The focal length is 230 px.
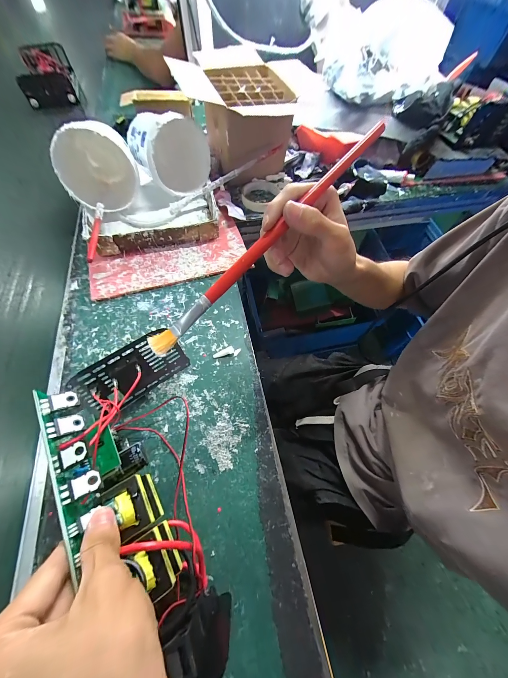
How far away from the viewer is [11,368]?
1.472m

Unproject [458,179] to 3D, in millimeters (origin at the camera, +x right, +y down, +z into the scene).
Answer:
(500, -390, 573)

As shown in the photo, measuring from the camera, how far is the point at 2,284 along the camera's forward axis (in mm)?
1306

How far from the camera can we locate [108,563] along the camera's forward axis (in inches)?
4.94

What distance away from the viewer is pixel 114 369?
0.946 feet

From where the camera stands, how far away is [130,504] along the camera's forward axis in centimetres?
19.1

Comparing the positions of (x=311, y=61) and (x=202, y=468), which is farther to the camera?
(x=311, y=61)

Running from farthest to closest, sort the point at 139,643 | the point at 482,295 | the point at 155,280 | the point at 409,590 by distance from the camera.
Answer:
1. the point at 409,590
2. the point at 155,280
3. the point at 482,295
4. the point at 139,643

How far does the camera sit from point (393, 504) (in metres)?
0.361

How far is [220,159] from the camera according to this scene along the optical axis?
51.7 cm

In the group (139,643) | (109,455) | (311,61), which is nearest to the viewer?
(139,643)

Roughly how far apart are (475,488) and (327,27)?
1075 millimetres

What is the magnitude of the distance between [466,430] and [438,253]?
219 millimetres

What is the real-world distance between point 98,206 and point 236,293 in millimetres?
303

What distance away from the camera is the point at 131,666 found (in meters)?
0.095

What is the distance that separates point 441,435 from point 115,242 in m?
0.562

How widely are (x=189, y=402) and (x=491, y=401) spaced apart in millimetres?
319

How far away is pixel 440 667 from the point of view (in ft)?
2.397

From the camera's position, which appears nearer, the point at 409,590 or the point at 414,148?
the point at 414,148

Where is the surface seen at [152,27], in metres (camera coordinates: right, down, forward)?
(-0.429, -1.313, 0.986)

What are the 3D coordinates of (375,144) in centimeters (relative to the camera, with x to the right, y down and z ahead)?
(29.5, -46.9, 56.5)

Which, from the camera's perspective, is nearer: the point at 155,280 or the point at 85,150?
the point at 155,280

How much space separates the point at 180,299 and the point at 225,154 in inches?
14.07
